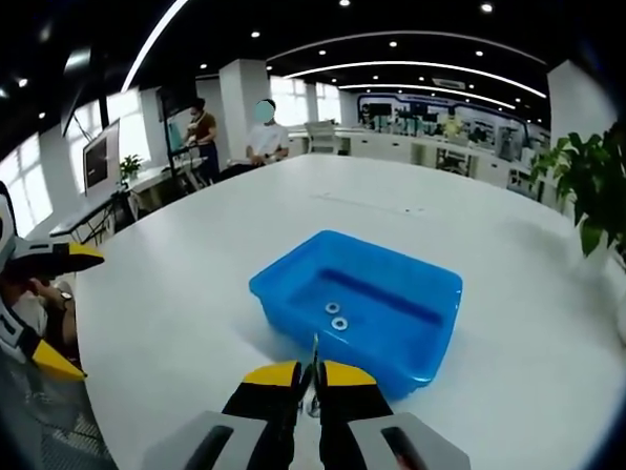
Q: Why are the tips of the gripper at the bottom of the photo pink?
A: They aren't pink; they are yellow and black.
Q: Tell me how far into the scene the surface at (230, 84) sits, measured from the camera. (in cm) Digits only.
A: 287.4
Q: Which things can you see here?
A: Bin, rings, table, grippers, people, plants, monitors, chairs, windows.
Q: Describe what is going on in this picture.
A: A gripper with yellow and black tips is held over a white table, next to a blue plastic bin with two small rings in it. Another yellow-tipped gripper is at the left edge. Behind the table is an open office with a few people, desks, monitors and plants.
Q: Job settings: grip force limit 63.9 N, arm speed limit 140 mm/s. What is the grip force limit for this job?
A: The grip force limit is 63.9 N.
